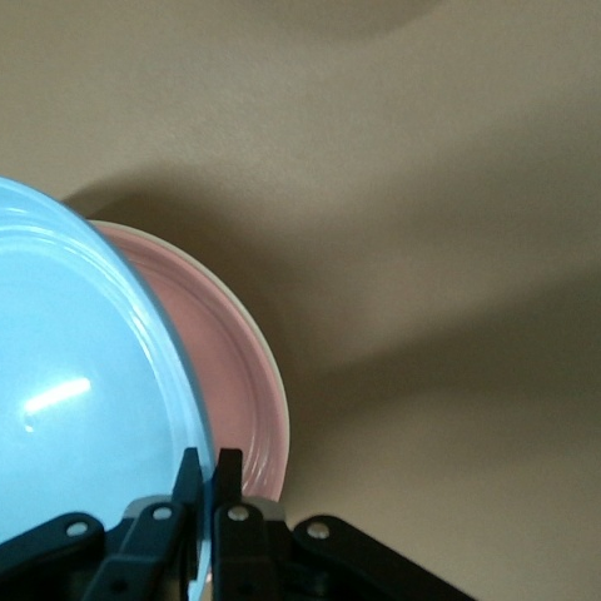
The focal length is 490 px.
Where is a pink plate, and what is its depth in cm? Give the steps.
Position in the image: (226, 344)
Opposite edges: (153, 235), (284, 474)
Size in the image = √((284 - 153)² + (474 - 235)²) = 273 px
Real size ≈ 12.8 cm
Distance = focal length × real size / size in the image = 490 × 12.8 / 273 = 23.0 cm
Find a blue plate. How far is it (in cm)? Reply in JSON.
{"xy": [20, 387], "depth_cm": 17.0}
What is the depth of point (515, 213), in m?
0.200
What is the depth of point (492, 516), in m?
0.233
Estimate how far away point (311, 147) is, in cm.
21.4
